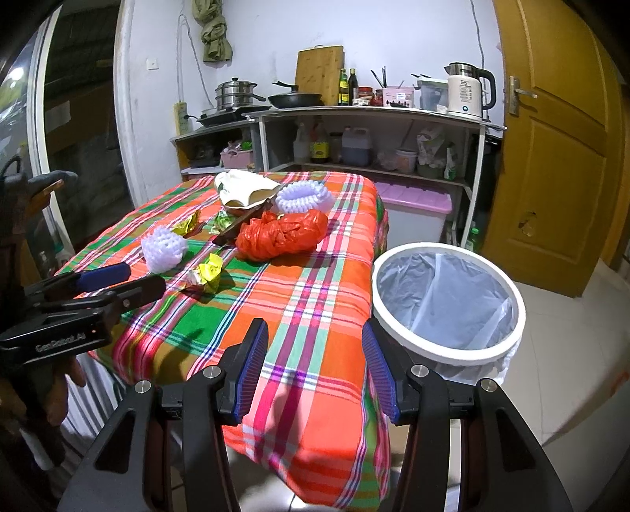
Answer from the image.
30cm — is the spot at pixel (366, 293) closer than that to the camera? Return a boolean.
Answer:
True
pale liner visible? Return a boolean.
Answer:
True
